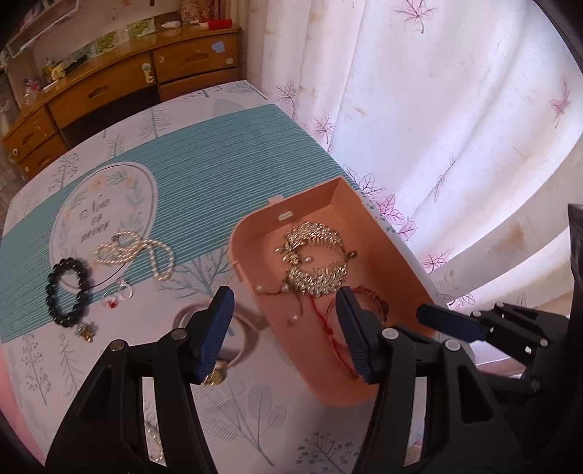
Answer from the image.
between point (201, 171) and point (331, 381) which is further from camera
point (201, 171)
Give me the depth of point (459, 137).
approx. 231 mm
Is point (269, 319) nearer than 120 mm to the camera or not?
no
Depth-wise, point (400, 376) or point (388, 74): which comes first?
point (400, 376)
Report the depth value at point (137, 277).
approx. 194 mm
